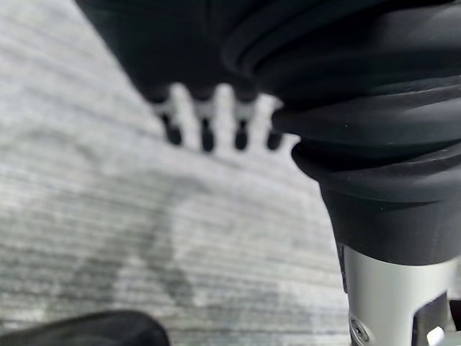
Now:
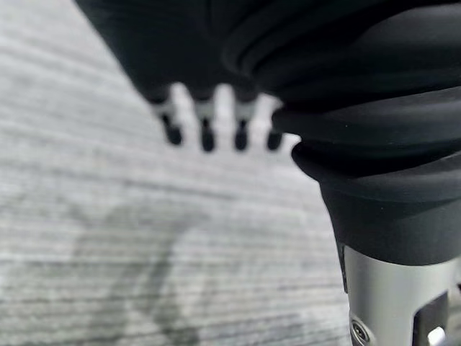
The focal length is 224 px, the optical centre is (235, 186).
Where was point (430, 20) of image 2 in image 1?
on the gripper
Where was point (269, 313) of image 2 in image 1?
[250, 277]
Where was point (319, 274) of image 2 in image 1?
[307, 256]
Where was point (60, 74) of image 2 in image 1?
hidden
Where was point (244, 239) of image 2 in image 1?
[241, 207]
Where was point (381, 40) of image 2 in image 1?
on the gripper
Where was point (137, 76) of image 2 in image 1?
on the gripper
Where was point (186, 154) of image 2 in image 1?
hidden
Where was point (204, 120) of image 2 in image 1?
on the gripper
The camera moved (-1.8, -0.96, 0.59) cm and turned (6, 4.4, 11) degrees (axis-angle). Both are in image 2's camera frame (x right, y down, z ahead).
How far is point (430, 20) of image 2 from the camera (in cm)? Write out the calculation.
In image 1: it moves with the camera, so can't triangulate
Depth ≈ 4.6 cm
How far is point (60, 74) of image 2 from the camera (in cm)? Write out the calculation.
In image 1: hidden, so can't triangulate
Depth ≈ 28.6 cm
